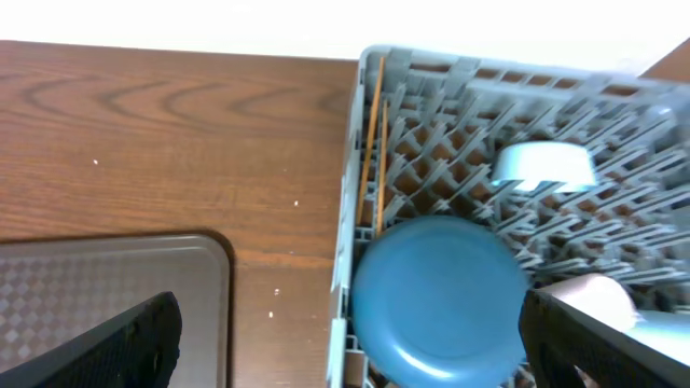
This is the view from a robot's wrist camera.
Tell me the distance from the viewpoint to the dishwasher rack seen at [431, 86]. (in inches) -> It's 20.5 in away.
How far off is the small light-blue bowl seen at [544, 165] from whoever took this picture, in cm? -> 39.2 cm, roughly.
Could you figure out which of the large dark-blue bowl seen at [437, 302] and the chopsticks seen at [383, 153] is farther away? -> The chopsticks is further away.
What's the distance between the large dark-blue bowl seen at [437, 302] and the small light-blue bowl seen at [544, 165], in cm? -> Just about 19.8 cm.
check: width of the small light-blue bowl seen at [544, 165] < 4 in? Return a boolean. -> true
